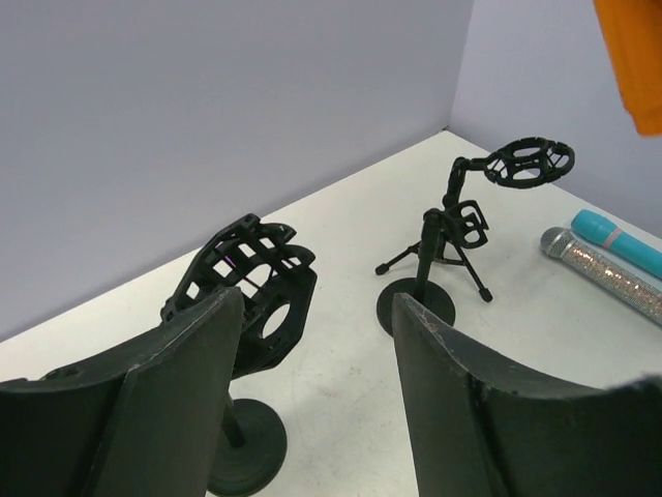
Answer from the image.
Which one is closer to the lens, the point at (364, 136) or the point at (212, 325), in this image? Return JSON.
Answer: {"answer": "point at (212, 325)"}
Which of these two is further from the camera: the point at (548, 112), the point at (483, 410)? Return JSON.
Answer: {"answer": "point at (548, 112)"}
Quick one: how much further out is the point at (40, 106) than the point at (189, 425) (centimetres)? Roughly is fine. Return JSON.
Answer: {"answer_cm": 36}
How far is the point at (303, 135) from me, looking through this camera (centimetres)? Roughly is fine. Return JSON.
Answer: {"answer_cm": 74}
Measure the point at (303, 135) to the point at (548, 112), straight line. Report lengths in centimetres. Roughly is fine. Return JSON.
Answer: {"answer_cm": 49}
From the point at (364, 136), how far is the point at (212, 325) (centimetres)? Roughly is fine. Return JSON.
Answer: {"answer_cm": 77}
